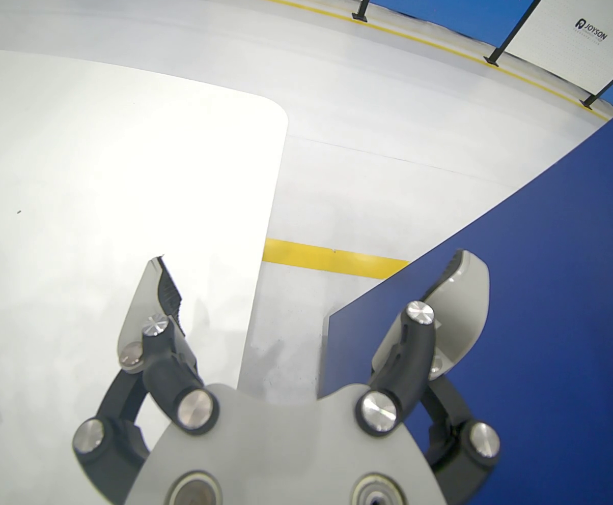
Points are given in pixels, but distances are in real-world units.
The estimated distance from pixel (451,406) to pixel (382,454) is 4.0 cm.
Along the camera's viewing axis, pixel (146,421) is 16.2 cm out.
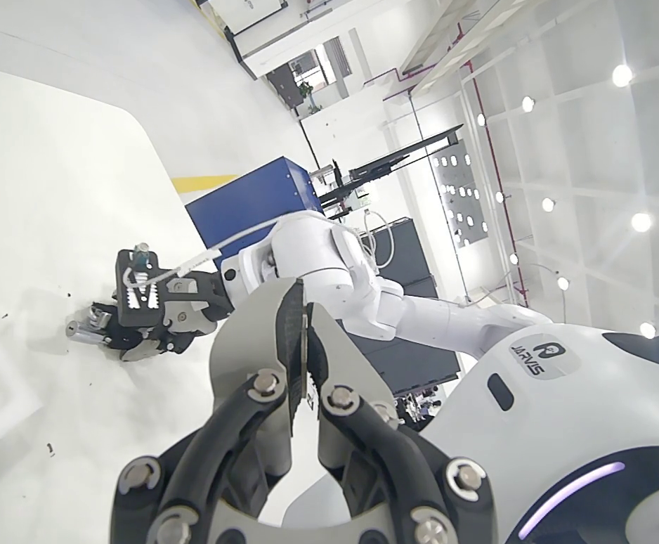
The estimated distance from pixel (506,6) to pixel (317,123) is 339.1 cm.
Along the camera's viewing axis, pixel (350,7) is 463.1 cm out.
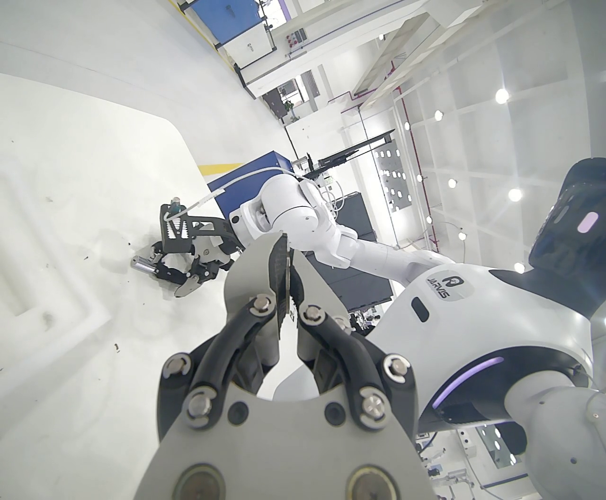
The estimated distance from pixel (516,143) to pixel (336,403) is 569.0 cm.
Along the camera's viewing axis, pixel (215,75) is 326.9 cm out.
